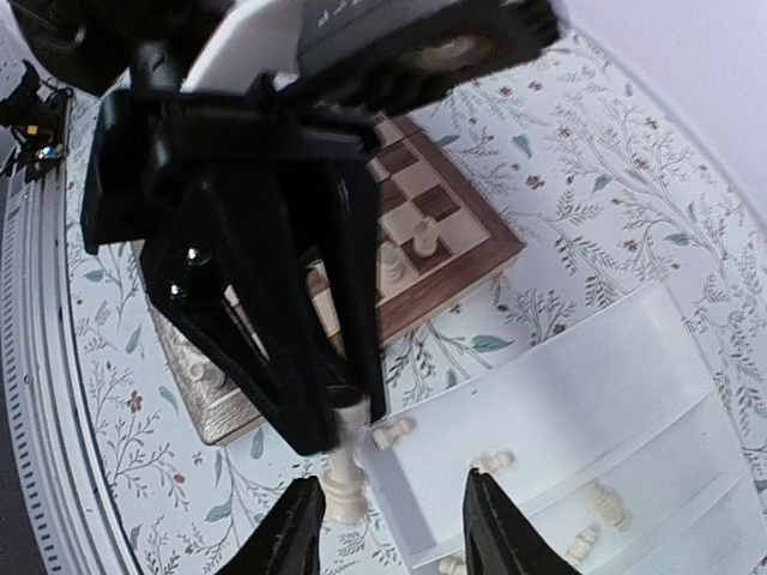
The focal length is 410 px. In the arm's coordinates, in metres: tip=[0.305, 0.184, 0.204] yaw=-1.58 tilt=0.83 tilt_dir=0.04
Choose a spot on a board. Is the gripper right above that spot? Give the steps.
Board: at (422, 185)
Where the gripper would land: (407, 461)
Error right in the image ≈ 0.022 m
Error up in the image ≈ 0.214 m
Image right, in the arm's axes = (cos(yaw), sin(yaw)) = (cos(-1.58), sin(-1.58)) = (-0.009, -1.000)
Image up, in the arm's axes = (-sin(yaw), cos(yaw)) = (1.000, -0.009)
Move = error right * image right + error up * image up = 0.022 * (-0.009, -1.000) + 0.214 * (1.000, -0.009) = (0.214, -0.024) m
Goal = tip + move = (0.305, 0.184) + (0.214, -0.024) = (0.519, 0.160) m
Length of the move = sqrt(0.214^2 + (-0.024)^2) = 0.215 m
Lined up (within 0.02 m)? 0.215 >= 0.02, so no
